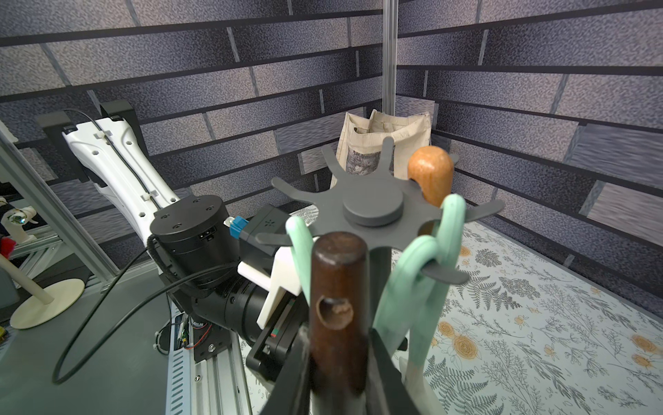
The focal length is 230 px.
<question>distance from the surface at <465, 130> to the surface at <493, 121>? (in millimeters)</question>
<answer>About 79 mm</answer>
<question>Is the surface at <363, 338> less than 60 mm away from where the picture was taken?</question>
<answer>Nope</answer>
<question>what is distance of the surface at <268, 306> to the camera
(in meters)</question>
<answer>About 0.178 m</answer>
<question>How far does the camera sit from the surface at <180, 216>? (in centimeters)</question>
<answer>About 21.8 cm</answer>
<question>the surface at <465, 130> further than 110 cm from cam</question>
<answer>Nope</answer>
